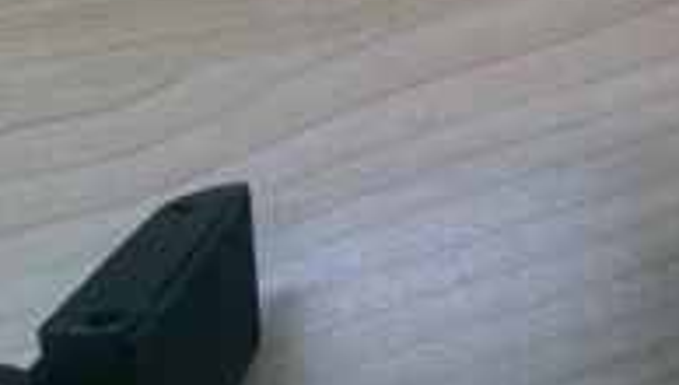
**Question:** What's the distance from my viewpoint to the surface at (12, 281), in inches? Tell me briefly.
**Answer:** From the viewpoint of this photo, the surface at (12, 281) is 4.5 inches away.

**Question:** From this vantage point, how far off is the surface at (33, 229), in inches? Tell me briefly.
**Answer:** The depth of the surface at (33, 229) is 4.7 inches.

**Question:** Does the gap between the lens and the surface at (372, 64) exceed 10 inches?
**Answer:** No.

**Question:** How long would a straight line from the surface at (33, 229) to the surface at (372, 64) be, in inches? Tell me briefly.
**Answer:** Straight-line distance, the surface at (33, 229) to the surface at (372, 64): 2.3 inches.

**Question:** the depth at the surface at (418, 260), in inches? Tell me briefly.
**Answer:** The surface at (418, 260) appears at a camera distance of 4.4 inches.

**Question:** Need depth of the surface at (533, 383) from the camera. [inches] Tell me briefly.
**Answer:** The surface at (533, 383) lies at roughly 3.9 inches from the camera.

**Question:** The surface at (215, 355) — depth, in inches? Tell me briefly.
**Answer:** The surface at (215, 355) lies at roughly 3.1 inches from the camera.

**Question:** Estimate depth: the surface at (36, 295). [inches] Tell me briefly.
**Answer:** The surface at (36, 295) appears at a camera distance of 4.5 inches.

